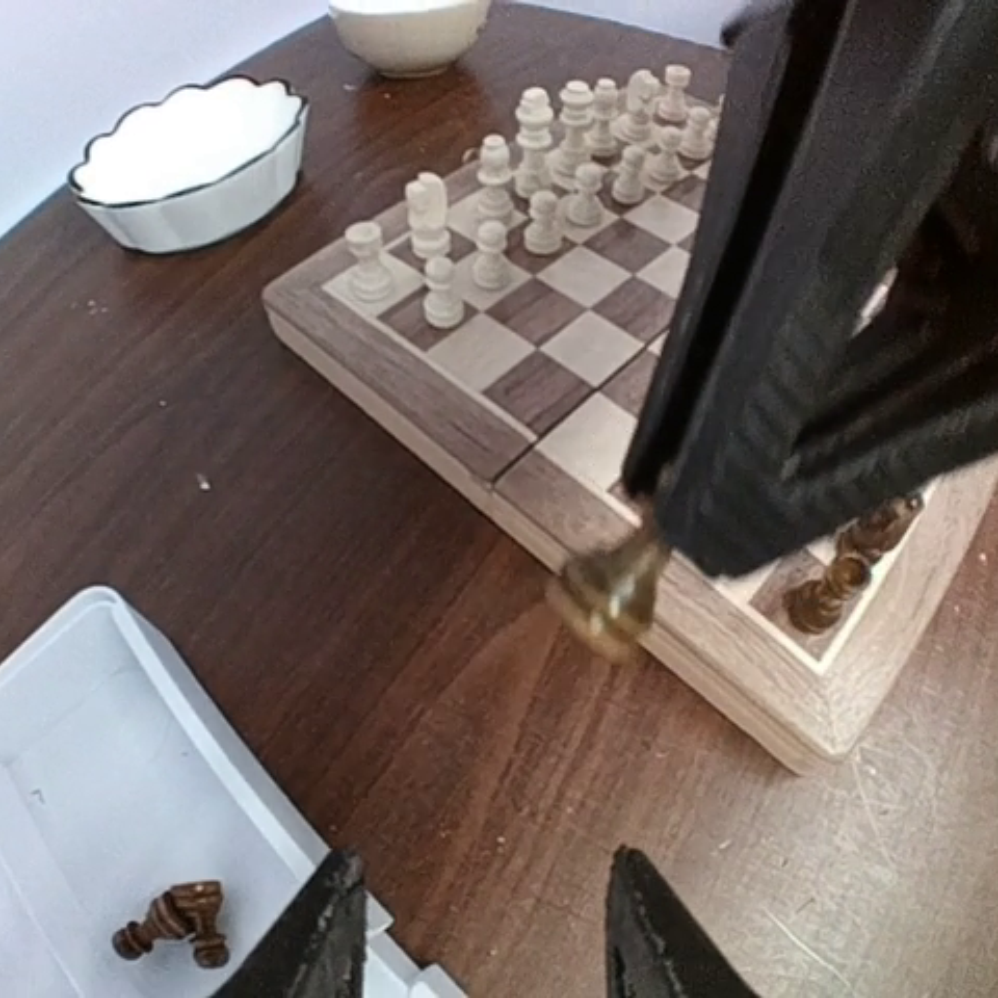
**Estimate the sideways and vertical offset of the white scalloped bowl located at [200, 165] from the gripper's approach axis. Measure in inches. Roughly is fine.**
left by 7 inches / up by 5 inches

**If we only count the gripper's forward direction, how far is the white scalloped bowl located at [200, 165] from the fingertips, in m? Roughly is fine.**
approximately 0.36 meters

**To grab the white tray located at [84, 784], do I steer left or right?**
left

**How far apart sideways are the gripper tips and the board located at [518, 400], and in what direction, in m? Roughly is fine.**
right by 0.01 meters

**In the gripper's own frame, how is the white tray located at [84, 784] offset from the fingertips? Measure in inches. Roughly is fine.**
left by 5 inches / down by 3 inches / forward by 3 inches

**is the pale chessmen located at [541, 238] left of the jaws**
no

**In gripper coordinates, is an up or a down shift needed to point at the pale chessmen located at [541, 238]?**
up

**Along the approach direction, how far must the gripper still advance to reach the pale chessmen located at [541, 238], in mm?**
approximately 243 millimeters

